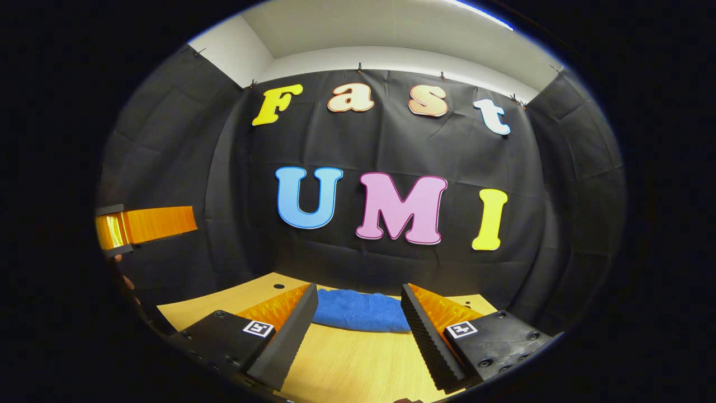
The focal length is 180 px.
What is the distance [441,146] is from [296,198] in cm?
71.3

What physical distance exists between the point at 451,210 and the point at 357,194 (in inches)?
16.04

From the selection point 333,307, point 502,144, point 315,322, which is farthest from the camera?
point 502,144

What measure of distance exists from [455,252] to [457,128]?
26.03 inches

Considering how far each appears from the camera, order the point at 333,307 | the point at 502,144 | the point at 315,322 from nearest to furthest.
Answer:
the point at 315,322 → the point at 333,307 → the point at 502,144

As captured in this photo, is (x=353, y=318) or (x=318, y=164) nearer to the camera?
(x=353, y=318)

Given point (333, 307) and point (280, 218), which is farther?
point (280, 218)

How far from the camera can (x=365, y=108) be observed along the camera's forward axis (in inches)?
30.08

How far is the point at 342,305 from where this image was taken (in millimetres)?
602

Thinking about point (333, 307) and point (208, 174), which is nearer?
point (333, 307)

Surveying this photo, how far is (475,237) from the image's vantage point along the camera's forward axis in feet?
2.16

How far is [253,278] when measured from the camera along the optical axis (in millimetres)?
816

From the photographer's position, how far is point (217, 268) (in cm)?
69.8

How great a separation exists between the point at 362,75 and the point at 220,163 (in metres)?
0.97

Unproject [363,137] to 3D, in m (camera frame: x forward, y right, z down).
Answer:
(0.754, 0.022, -0.346)

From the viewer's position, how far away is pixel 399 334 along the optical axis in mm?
410

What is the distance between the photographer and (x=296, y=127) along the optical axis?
0.79 meters

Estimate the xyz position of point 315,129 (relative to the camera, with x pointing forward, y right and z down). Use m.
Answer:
(0.781, -0.210, -0.424)

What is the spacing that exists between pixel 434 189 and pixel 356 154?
14.83 inches

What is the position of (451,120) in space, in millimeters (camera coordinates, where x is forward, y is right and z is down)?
(710, 462, -481)

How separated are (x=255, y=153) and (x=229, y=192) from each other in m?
0.27

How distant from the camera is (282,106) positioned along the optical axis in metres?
0.79

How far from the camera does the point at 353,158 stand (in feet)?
2.48
